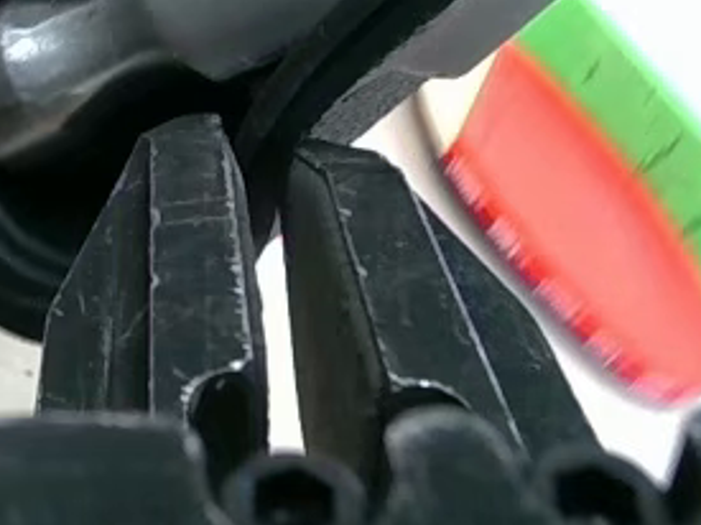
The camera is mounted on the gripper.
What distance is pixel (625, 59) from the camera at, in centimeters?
53.9 cm
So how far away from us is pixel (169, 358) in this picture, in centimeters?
6.6 cm
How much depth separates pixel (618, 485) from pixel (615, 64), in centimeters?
47.4 cm
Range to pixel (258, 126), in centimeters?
10.8 cm
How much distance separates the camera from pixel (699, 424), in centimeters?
6.9 cm
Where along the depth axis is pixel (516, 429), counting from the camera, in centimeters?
6.8 cm
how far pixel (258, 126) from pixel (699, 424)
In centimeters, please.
5.5 cm
